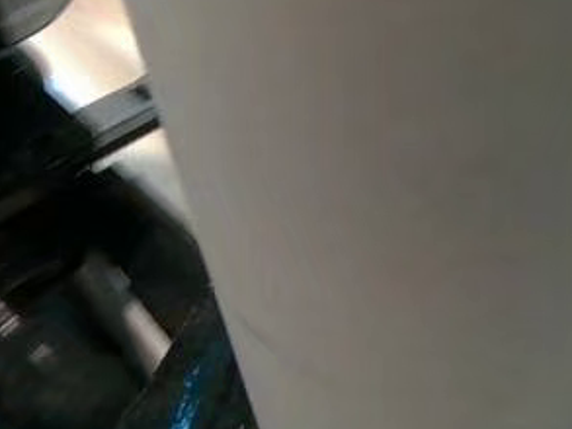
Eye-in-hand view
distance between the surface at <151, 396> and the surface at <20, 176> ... 0.09 meters
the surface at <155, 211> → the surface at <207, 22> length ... 0.12 meters
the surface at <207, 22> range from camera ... 0.05 meters
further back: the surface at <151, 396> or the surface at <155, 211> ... the surface at <155, 211>
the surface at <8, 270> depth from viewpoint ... 0.16 meters
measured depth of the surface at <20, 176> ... 0.15 meters
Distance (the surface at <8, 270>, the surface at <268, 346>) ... 0.11 meters
